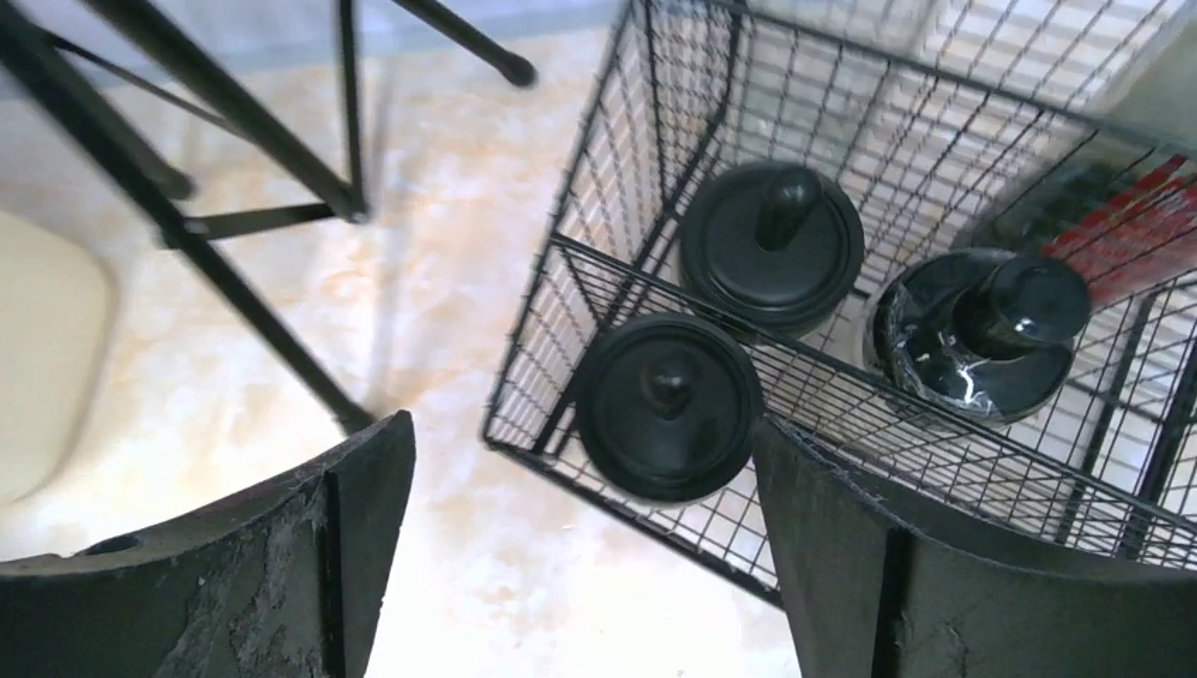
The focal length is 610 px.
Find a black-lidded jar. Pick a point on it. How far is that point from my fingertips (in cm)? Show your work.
Where the fingertips would meet: pixel (582, 427), depth ≈ 14.9 cm
Black-lidded jar: pixel (974, 321), depth ≈ 17.0 cm
Ahead = object depth − fingertip depth = 17.0 − 14.9 = 2.1 cm
Right of the fingertips ≈ 11.0 cm
Down from the fingertips ≈ -2.7 cm
Straight-line distance = √(ahead² + right² + down²) = √(2.1² + 11.0² + (-2.7)²) = 11.5 cm
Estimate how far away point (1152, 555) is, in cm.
26.2
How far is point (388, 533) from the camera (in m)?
0.128
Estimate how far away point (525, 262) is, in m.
0.379
